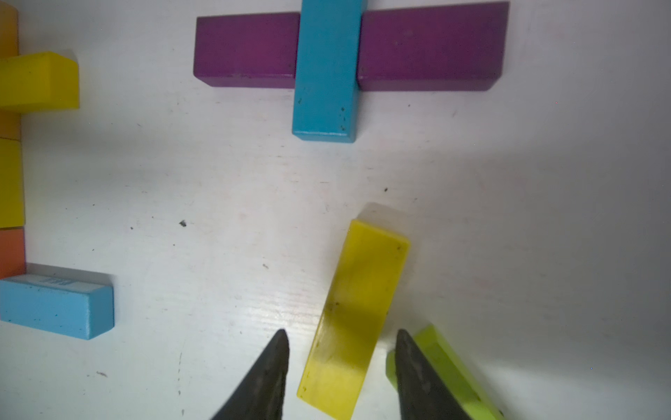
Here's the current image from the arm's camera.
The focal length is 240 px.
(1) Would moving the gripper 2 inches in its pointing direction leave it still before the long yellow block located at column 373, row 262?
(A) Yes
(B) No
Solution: B
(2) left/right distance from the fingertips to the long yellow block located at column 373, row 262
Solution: 0.6 inches to the right
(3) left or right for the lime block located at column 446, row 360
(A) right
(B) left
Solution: A
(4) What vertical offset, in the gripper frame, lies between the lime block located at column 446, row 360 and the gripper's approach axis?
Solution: 0.5 inches down
